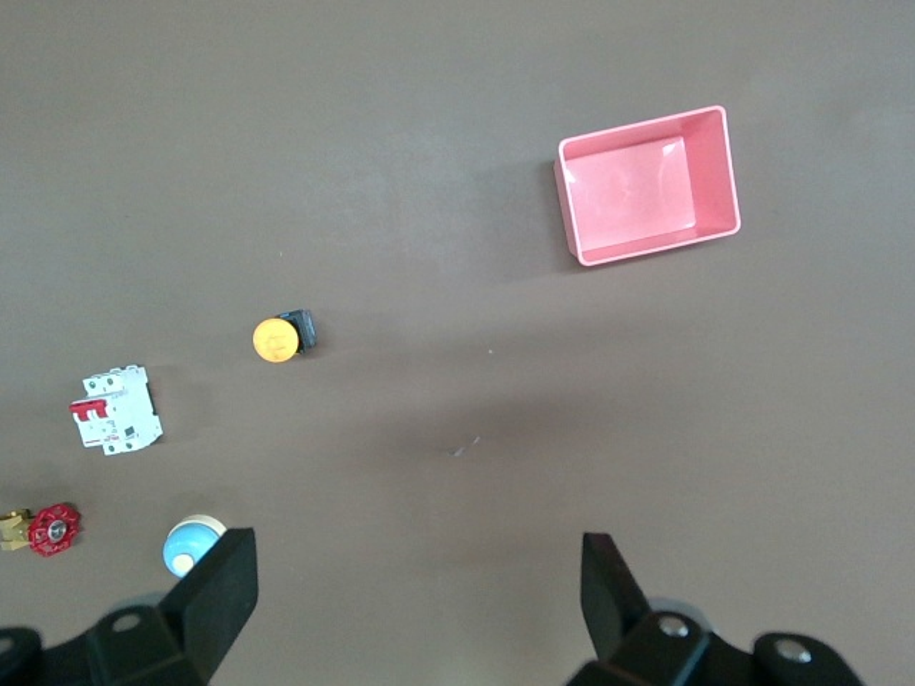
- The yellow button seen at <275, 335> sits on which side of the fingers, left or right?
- left
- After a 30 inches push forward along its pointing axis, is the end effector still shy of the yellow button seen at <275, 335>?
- no
